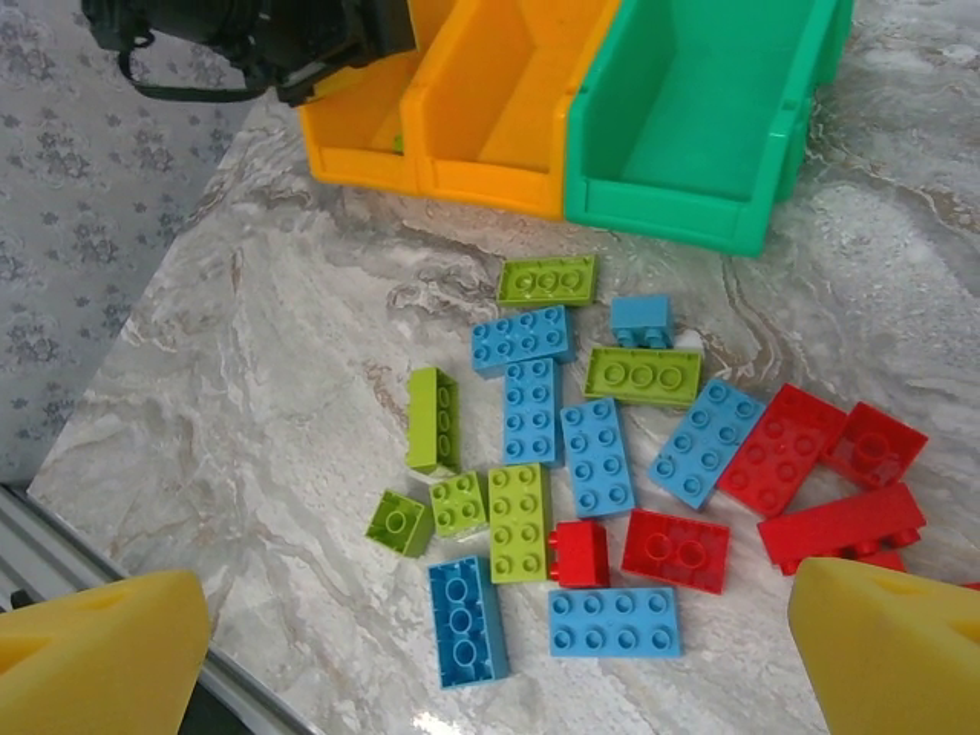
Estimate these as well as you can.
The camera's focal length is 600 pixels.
Input: Suppose someone pokes the blue brick at 699,450 so it slides left in the picture; does it go away from the centre or toward the centre of the frame?
Output: Toward the centre
Input: Seen from the wrist camera, if the arm fetches the blue brick at 699,450 and brings it back to the gripper's starting point, is the trip out a move to the left?
Output: No
